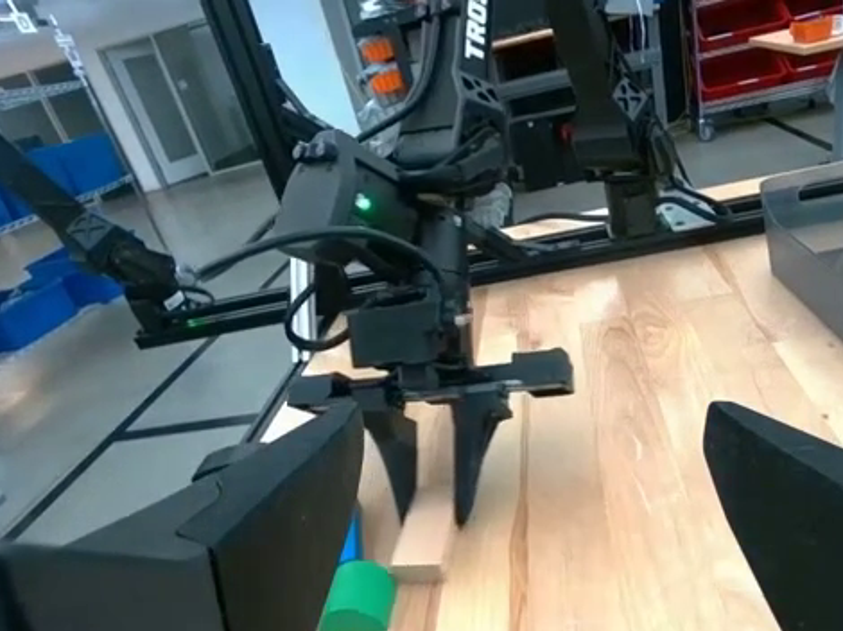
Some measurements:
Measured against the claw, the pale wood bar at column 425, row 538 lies left.
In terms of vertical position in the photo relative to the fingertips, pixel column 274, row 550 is further down.
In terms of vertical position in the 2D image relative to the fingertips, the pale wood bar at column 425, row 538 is further down.
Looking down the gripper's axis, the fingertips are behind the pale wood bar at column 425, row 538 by 17.5 cm.
